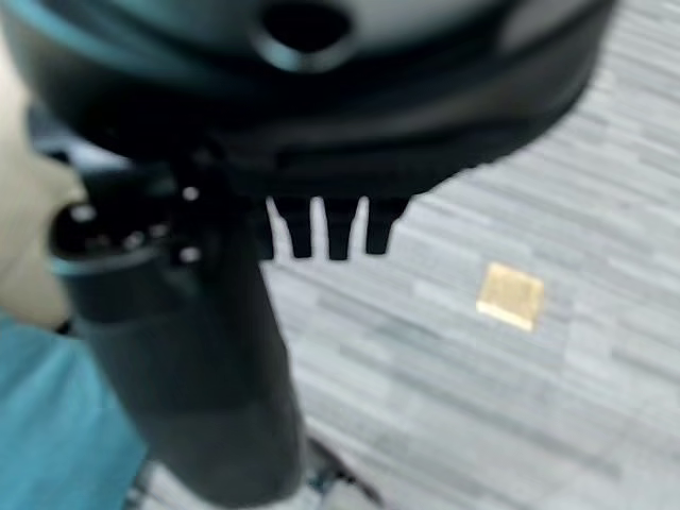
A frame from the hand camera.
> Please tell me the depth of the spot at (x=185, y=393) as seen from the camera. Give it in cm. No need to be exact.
8 cm
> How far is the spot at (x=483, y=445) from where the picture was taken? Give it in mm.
542 mm
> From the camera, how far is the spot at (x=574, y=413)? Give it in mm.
558 mm
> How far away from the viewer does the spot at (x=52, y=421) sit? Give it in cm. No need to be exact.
39 cm
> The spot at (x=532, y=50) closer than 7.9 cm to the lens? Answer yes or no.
Yes
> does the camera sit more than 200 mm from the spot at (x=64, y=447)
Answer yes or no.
Yes
